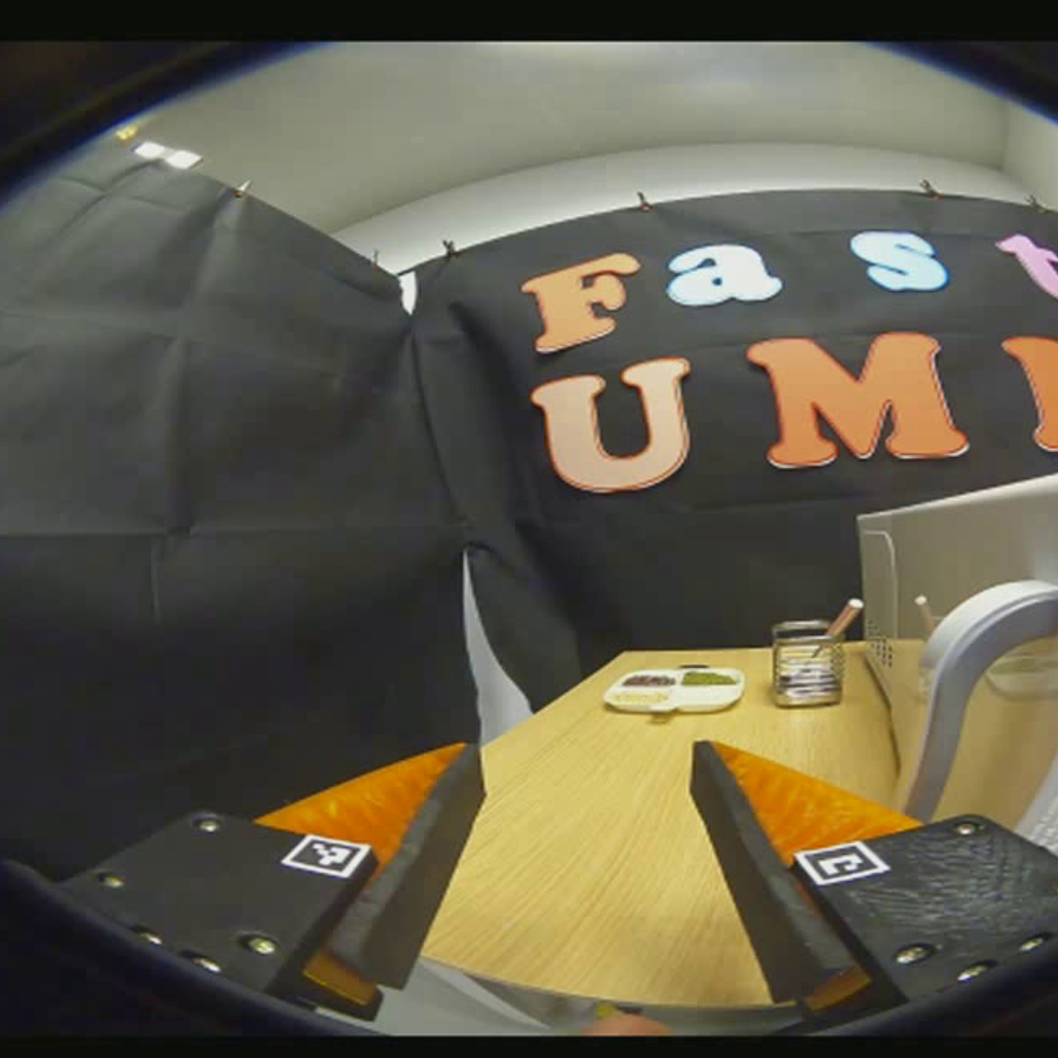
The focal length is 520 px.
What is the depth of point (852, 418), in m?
0.82
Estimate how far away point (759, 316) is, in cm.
94.7
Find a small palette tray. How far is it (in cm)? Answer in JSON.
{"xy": [655, 691], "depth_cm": 61.8}
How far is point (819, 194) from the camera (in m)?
0.96
